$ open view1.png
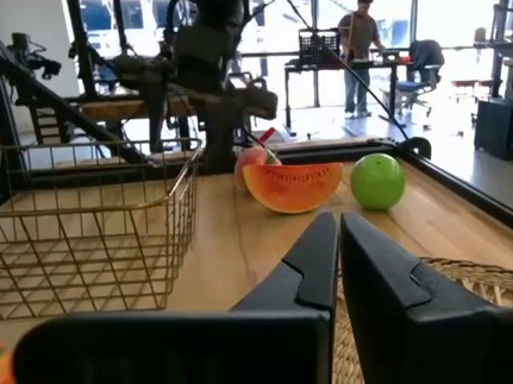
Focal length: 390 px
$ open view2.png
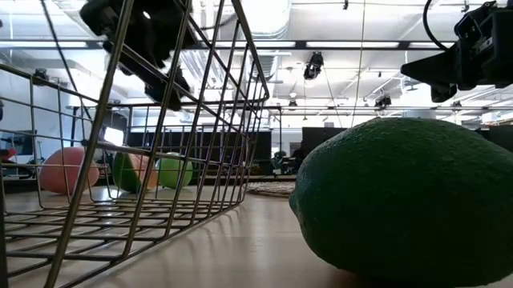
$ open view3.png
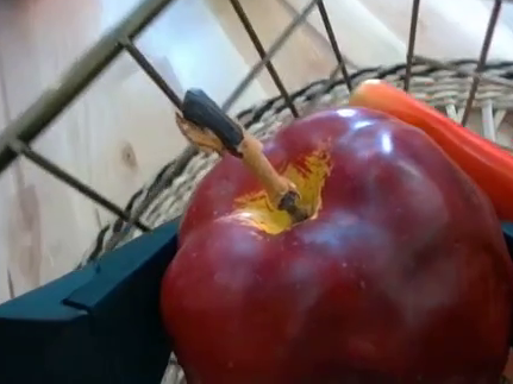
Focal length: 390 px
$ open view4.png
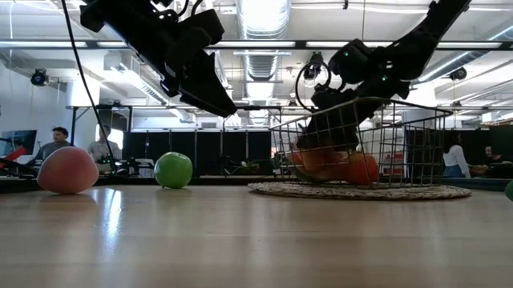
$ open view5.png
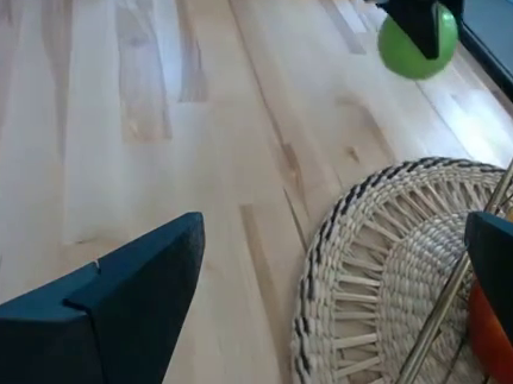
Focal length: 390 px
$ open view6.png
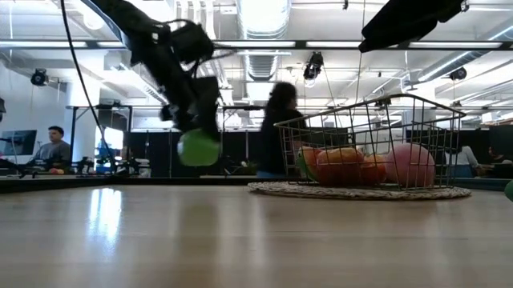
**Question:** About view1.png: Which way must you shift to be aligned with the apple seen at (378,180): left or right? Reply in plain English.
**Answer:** To reach the apple seen at (378,180), the hand has to go right.

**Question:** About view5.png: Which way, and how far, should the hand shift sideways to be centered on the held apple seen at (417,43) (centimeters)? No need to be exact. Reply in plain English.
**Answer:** Seen from the wrist camera, the held apple seen at (417,43) is offset from the fingertips by 9 cm right.

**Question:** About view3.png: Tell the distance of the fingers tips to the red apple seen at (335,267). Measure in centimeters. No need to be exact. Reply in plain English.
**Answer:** The gap between the jaw tips and the red apple seen at (335,267) is about 5 cm.

